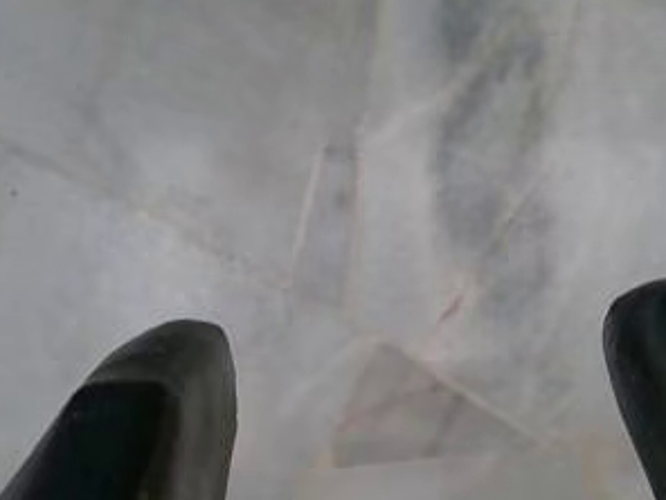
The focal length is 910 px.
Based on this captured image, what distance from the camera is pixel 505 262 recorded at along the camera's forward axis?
662mm

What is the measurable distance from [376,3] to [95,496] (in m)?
0.673

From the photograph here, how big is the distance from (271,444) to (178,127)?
10.01 inches

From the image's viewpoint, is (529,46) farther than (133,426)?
Yes

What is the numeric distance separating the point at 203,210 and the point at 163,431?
633mm

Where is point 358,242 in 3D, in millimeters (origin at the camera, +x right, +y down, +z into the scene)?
(19, -5, 676)

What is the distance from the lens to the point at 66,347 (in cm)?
69.1

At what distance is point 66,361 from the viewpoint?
2.262 ft

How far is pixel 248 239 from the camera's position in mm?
686

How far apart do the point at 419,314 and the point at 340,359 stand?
6.6 centimetres

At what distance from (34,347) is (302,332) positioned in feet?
0.695

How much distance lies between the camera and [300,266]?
678 millimetres

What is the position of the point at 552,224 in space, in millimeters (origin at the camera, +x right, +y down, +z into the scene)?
(158, -17, 663)

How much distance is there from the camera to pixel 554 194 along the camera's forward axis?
666mm

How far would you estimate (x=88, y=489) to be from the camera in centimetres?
6.2

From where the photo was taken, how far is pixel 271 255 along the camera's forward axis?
26.85 inches

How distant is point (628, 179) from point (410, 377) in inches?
8.36

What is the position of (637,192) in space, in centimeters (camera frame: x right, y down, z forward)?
(21.9, -4.0, 66.0)

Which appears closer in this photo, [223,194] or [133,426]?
[133,426]

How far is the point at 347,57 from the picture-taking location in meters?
0.697
